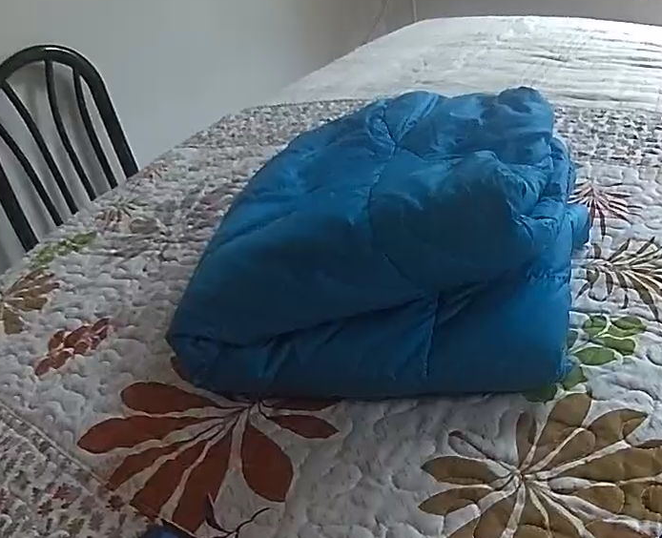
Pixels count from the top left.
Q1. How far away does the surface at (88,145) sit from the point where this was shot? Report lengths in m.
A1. 1.29m

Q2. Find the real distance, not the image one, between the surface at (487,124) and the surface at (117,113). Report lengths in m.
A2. 1.24m

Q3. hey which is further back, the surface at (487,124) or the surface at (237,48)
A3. The surface at (237,48)

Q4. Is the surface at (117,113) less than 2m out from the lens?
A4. Yep

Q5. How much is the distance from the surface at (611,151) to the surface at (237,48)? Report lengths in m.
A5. 1.38m

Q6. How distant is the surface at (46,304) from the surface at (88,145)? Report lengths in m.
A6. 0.84m

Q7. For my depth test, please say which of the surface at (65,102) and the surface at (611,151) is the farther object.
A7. The surface at (65,102)

